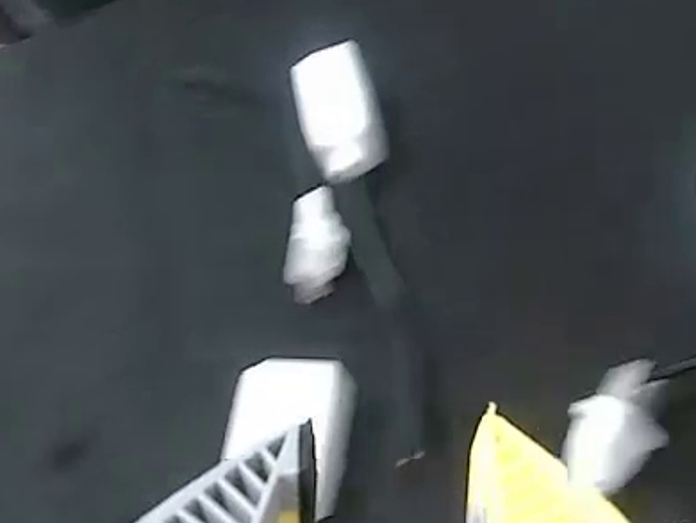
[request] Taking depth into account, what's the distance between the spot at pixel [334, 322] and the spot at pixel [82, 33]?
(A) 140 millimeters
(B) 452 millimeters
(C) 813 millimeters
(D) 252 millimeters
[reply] D
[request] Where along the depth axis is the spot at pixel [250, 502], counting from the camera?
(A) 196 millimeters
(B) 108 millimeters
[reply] B
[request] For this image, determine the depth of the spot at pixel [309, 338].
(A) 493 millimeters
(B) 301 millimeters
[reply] B
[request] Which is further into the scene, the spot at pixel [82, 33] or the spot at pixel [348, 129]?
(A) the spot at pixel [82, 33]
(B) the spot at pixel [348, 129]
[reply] A
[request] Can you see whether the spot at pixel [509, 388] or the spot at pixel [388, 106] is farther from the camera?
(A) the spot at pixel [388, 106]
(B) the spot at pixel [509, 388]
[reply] A
